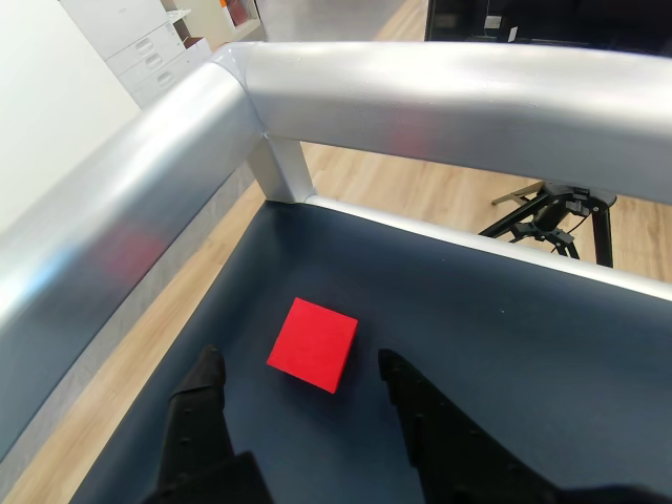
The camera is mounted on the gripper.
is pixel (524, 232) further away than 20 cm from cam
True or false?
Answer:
true
